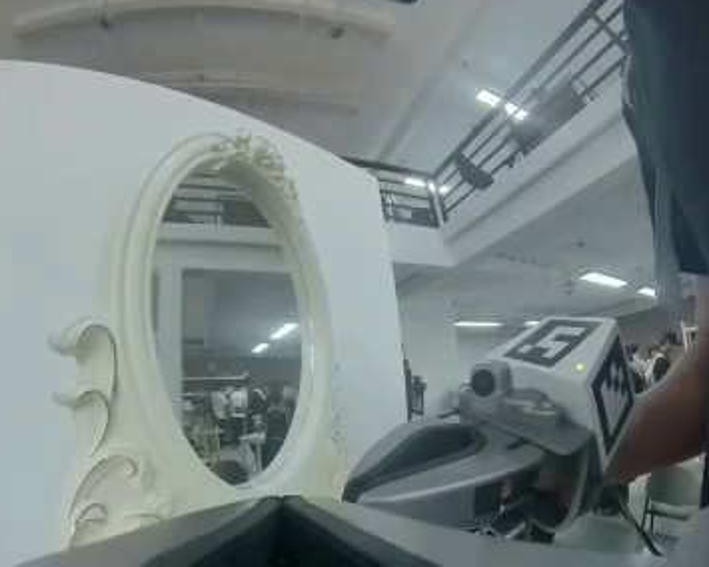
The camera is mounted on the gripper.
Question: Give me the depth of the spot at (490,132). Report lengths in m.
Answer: 3.59 m

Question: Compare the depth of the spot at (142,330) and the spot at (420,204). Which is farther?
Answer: The spot at (420,204)

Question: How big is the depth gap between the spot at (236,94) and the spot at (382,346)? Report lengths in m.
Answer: 3.35 m

